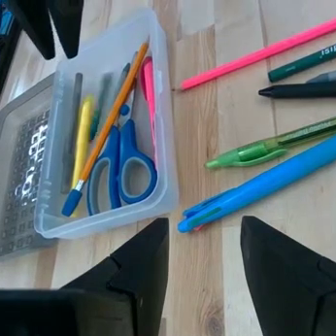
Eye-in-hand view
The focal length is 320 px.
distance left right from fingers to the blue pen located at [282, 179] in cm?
right by 5.6

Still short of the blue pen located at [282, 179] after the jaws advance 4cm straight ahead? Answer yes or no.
yes

